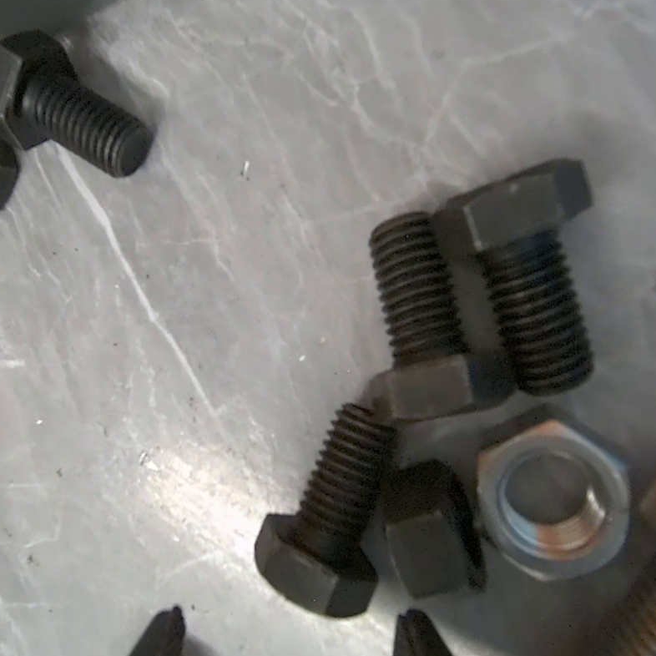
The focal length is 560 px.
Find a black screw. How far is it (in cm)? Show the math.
Location: (70, 113)
Opposite edges: (68, 149), (102, 96)
Size in pixels = √((102 − 68)² + (149 − 96)²) = 63 px
True size ≈ 1.3 cm
Distance from the camera = focal length × true size / size in pixels = 560 × 1.3 / 63 = 11.6 cm
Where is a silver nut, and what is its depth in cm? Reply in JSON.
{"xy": [554, 482], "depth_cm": 10.4}
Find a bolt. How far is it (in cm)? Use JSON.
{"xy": [310, 555], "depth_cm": 10.2}
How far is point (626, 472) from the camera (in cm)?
9.0
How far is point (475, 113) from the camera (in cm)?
10.5
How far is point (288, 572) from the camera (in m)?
0.102
